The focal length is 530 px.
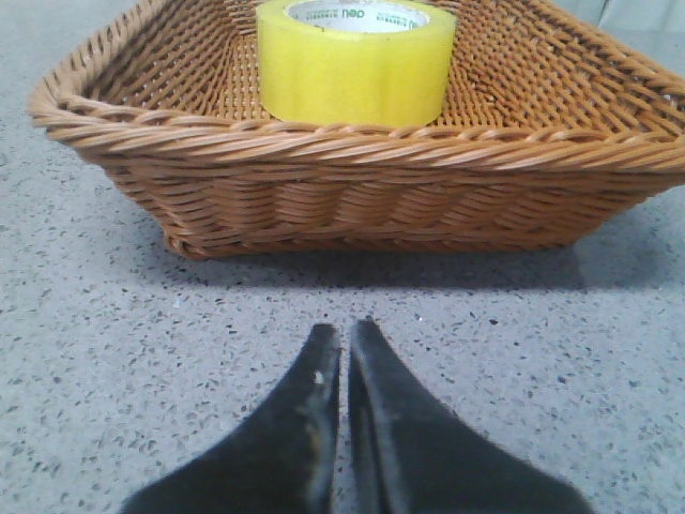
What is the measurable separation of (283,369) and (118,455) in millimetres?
50

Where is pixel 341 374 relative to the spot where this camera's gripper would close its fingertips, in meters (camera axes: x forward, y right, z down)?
(0.035, 0.000, 0.007)

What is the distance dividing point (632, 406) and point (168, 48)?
252 mm

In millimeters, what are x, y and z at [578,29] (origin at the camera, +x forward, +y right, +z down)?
(277, 122, -107)

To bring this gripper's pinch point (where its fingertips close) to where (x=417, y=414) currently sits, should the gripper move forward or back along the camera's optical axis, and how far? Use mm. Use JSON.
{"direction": "back", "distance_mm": 42}

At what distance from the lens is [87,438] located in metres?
0.142

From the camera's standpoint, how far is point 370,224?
0.186m

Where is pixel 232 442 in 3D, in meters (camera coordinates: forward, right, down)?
(0.067, -0.014, 0.026)

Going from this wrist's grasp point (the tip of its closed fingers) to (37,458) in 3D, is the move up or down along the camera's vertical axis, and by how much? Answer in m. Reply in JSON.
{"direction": "down", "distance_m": 0.024}

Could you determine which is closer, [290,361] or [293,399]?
[293,399]

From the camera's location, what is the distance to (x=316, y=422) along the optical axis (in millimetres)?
73

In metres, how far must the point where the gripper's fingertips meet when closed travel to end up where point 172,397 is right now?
0.063

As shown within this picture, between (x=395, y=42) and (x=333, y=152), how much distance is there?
5.02 inches

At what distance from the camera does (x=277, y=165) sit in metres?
0.153

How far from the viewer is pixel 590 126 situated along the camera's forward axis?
0.242 m

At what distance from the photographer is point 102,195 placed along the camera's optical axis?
23.6 centimetres

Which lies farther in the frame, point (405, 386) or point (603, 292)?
point (603, 292)

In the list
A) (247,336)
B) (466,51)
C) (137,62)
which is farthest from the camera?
(466,51)

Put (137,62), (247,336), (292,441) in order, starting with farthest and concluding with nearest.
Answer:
1. (137,62)
2. (247,336)
3. (292,441)

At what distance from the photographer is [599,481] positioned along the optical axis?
141 millimetres

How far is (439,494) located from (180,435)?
0.110 metres

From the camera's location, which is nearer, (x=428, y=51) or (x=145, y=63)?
(x=145, y=63)

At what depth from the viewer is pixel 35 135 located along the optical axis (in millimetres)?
281

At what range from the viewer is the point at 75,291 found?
0.613 feet

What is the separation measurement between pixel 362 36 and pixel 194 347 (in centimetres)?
16.1

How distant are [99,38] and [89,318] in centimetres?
11.4

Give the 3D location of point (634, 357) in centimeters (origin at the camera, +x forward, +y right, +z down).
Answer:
(17.8, 9.7, 4.0)
